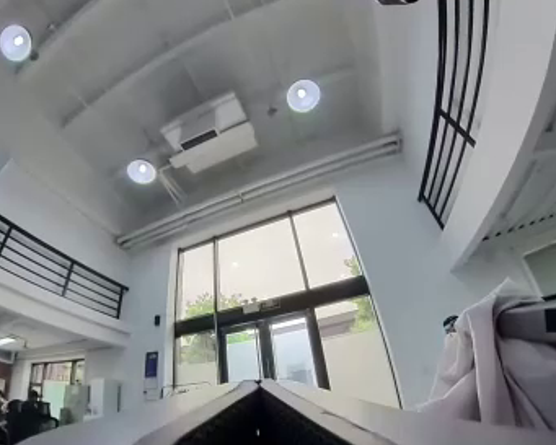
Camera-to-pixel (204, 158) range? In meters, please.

4.52 metres

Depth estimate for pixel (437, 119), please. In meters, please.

2.92 metres

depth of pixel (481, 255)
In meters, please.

3.30 metres

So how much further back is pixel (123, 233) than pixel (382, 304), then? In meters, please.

1.81 metres

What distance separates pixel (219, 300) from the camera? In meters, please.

4.35 metres

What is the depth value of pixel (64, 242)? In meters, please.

3.73 metres

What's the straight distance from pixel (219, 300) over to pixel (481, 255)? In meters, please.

4.54 metres

